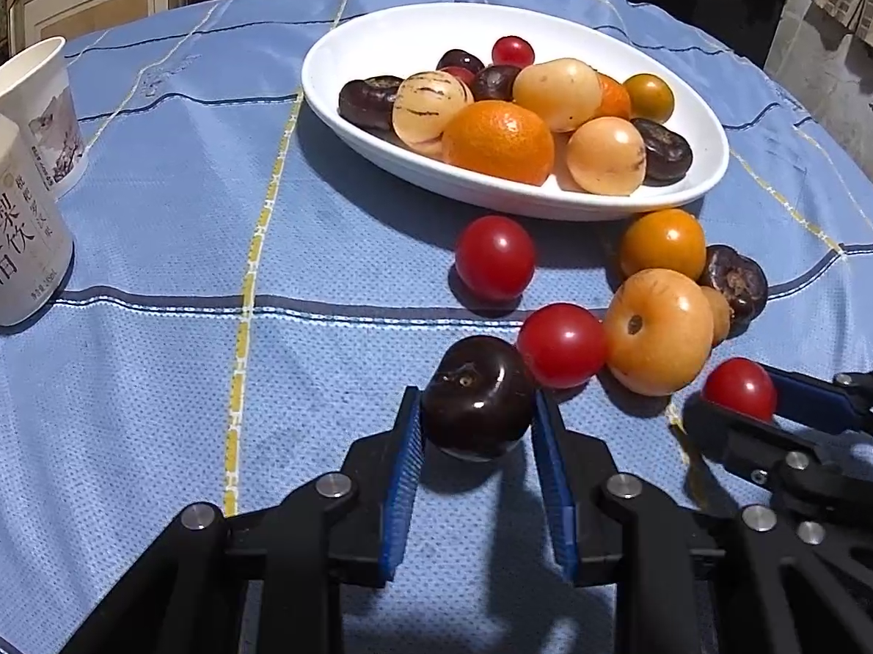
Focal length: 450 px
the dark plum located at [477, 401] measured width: 28 millimetres
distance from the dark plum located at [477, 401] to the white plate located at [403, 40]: 277 millimetres
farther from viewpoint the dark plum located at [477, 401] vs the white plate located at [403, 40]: the white plate
